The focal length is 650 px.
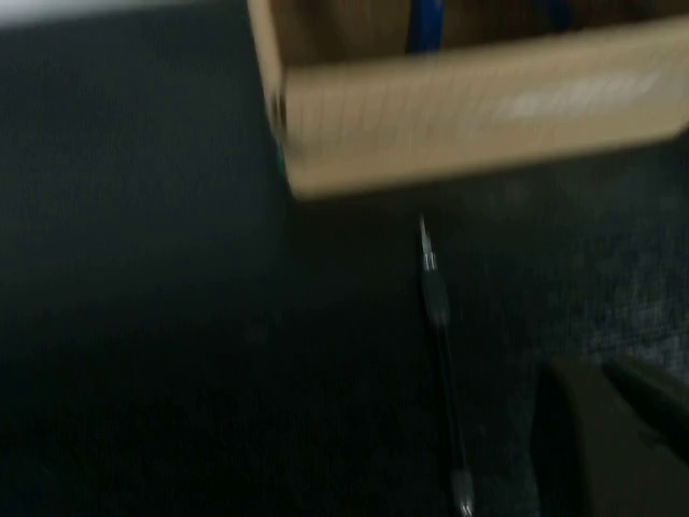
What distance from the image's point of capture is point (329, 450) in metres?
0.298

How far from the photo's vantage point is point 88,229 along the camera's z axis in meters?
0.311

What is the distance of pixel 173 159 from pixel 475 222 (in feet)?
0.496

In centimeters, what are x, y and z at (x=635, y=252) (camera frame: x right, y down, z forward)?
(14.6, -1.0, 32.5)

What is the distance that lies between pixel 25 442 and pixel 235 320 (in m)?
0.104

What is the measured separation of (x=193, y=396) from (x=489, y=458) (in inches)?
5.46

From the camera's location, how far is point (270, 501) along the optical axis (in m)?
0.291

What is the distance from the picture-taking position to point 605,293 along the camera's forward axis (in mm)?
320

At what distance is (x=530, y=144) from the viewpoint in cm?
31.5

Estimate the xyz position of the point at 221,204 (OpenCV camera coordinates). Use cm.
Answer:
(-5.8, -3.4, 31.8)

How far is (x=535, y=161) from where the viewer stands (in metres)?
0.331

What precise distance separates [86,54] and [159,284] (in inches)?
4.91

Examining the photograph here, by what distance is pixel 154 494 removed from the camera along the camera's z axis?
28.9 cm

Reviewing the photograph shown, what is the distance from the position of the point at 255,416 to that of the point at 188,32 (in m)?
0.195

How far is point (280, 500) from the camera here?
0.292 metres

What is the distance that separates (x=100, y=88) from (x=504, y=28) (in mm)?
209

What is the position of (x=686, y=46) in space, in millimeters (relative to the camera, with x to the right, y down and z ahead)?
(126, -83, 240)

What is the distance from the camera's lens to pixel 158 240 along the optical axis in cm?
31.2
